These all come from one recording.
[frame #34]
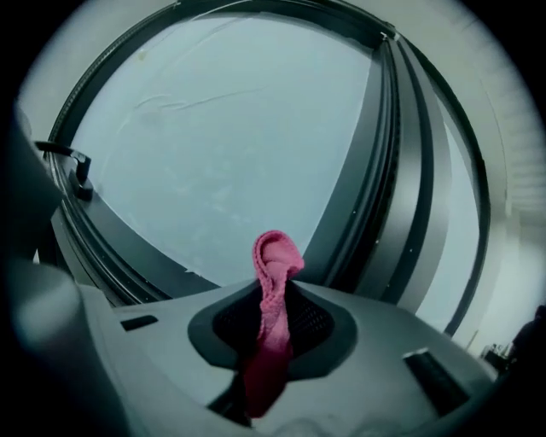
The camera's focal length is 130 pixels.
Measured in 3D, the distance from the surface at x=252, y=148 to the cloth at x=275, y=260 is 125 millimeters.
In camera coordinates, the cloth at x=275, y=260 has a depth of 107 millimeters.
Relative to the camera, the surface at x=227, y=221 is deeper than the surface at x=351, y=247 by 53 millimeters.
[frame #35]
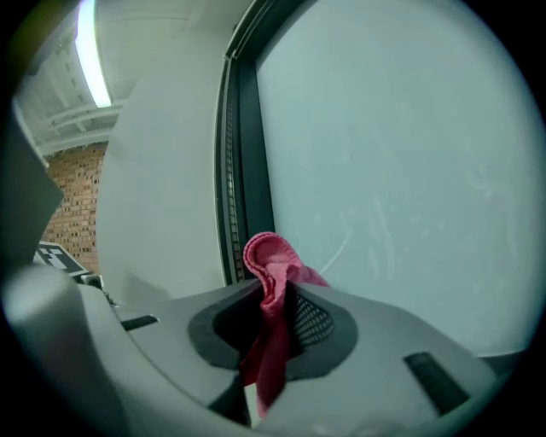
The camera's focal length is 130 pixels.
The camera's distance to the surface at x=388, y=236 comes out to 97 millimeters.
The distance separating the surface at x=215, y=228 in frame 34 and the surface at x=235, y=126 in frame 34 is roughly 127 millimeters.
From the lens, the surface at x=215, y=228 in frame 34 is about 140 millimeters away.
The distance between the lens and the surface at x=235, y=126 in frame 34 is 138 millimeters.
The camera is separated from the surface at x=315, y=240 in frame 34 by 135 millimeters.
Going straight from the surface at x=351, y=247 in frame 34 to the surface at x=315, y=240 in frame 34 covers 50 millimeters.
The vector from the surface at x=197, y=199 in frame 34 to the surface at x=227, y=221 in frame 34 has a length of 45 millimeters.
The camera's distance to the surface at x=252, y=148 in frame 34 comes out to 141 millimeters.
